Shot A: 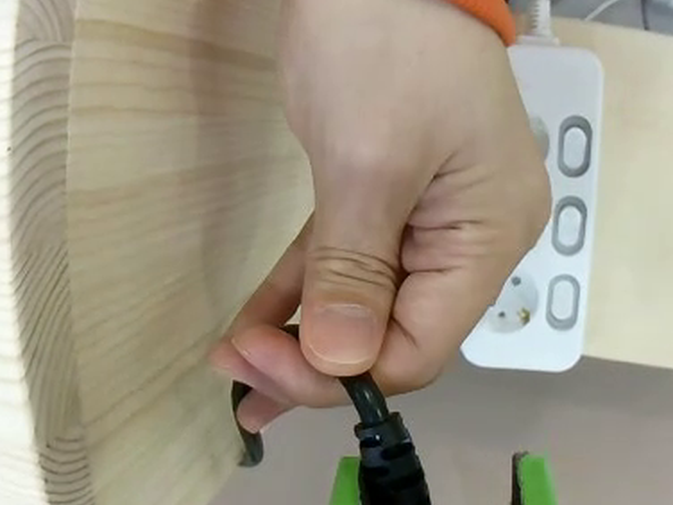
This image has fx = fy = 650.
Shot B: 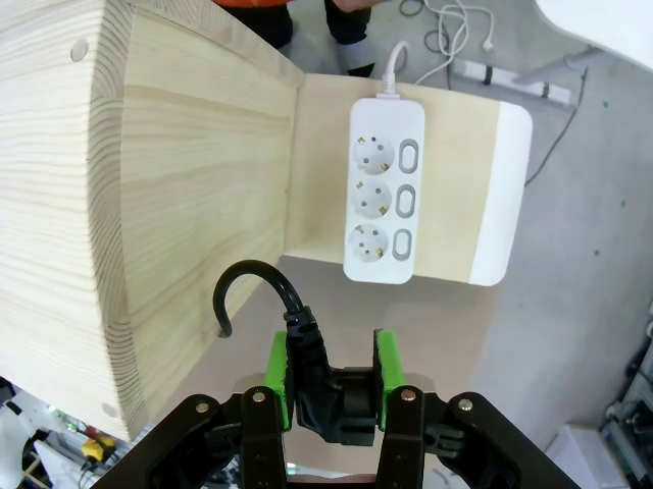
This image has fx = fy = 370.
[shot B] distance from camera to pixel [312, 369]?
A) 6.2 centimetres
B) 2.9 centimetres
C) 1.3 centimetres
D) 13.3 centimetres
D)
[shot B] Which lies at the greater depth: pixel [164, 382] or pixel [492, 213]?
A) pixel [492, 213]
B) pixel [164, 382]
A)
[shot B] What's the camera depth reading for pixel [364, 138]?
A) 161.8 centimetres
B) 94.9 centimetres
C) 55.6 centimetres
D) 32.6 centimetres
D)
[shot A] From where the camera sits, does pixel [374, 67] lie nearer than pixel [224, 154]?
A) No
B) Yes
B)
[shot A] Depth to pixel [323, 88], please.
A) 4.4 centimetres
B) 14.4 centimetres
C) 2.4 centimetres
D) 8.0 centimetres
B)
